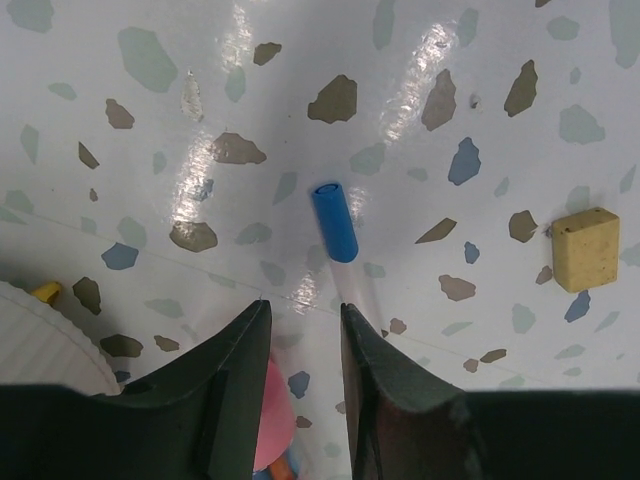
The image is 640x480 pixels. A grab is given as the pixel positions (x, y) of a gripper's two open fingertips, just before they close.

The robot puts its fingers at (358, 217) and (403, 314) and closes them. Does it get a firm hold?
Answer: No

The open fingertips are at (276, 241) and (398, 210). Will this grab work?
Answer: Yes

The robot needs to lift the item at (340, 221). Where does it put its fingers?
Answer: [[294, 233], [378, 211]]

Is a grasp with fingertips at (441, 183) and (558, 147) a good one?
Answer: No

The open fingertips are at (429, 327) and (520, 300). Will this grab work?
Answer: No

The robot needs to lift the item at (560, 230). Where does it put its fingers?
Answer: [[529, 262], [628, 233]]

